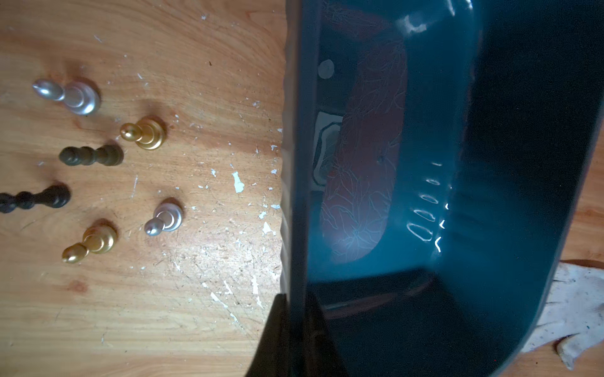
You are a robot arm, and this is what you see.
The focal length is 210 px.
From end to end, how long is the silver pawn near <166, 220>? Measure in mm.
roughly 33 mm
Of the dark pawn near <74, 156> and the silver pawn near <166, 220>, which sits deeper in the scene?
the silver pawn
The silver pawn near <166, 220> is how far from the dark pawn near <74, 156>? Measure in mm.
roughly 77 mm
